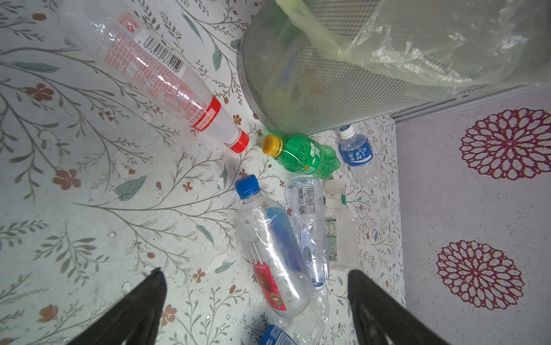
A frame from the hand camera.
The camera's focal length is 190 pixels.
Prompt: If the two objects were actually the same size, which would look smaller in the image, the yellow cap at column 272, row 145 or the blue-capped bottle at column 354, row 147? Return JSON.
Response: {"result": "the blue-capped bottle"}

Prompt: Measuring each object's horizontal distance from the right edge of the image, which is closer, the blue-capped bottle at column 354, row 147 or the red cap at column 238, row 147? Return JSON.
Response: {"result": "the blue-capped bottle"}

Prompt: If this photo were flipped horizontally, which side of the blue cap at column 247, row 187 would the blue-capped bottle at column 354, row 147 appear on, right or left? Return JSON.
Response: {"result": "left"}

